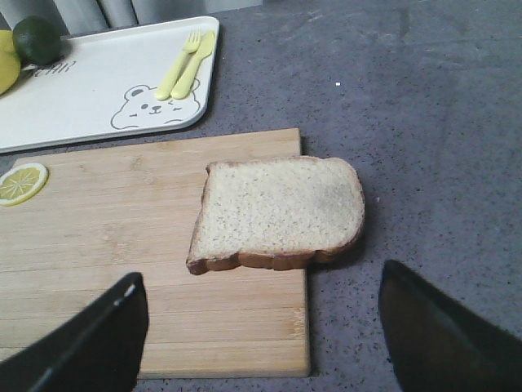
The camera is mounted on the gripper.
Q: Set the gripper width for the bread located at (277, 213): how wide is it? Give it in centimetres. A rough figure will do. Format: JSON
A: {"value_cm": 14}
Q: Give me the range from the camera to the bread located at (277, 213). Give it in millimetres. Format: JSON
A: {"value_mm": 324}
